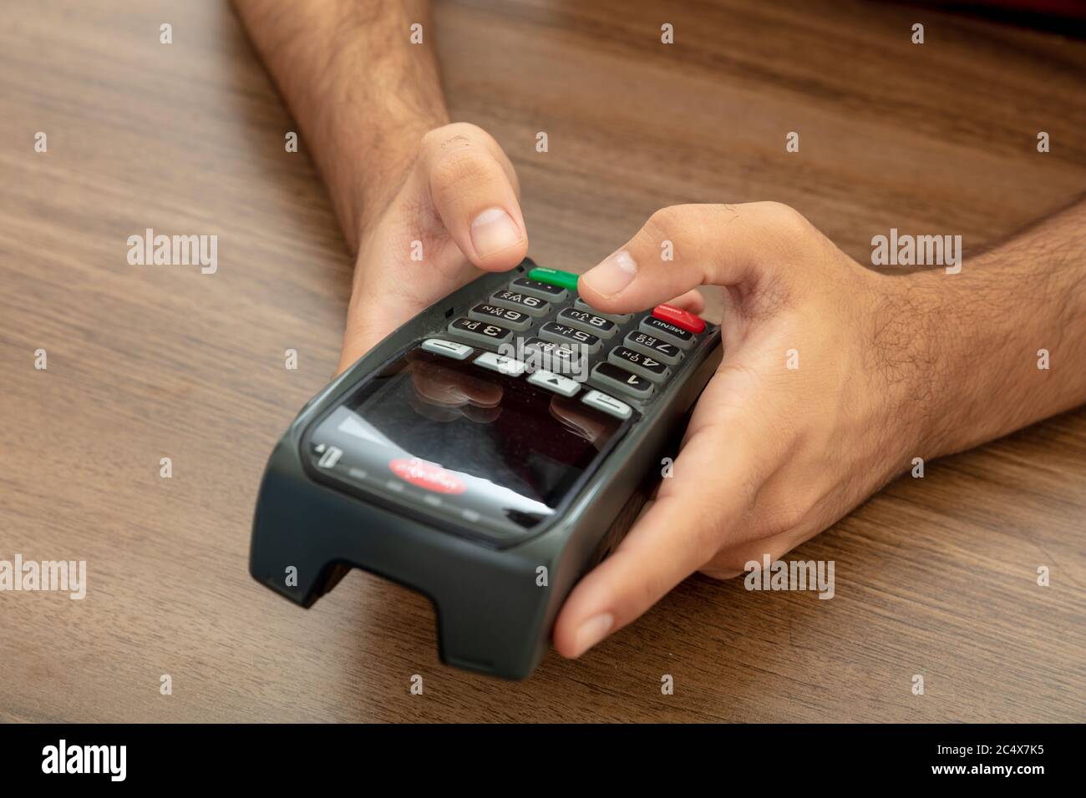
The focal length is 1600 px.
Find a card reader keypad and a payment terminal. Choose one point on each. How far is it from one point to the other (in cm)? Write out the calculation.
Card reader keypad: pixel (572, 340), depth: about 47.1 cm
Payment terminal: pixel (484, 457), depth: about 41.7 cm
Offset in the image plane: about 4.0 cm
Depth offset = 47.1 - 41.7 = 5.4 cm
Distance = sqrt(offset in the image plane^2 + depth offset^2) = sqrt(4.0^2 + 5.4^2) = 6.7 cm
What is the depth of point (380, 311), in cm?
49.3
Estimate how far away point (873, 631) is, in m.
0.446
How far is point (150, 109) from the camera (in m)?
0.644
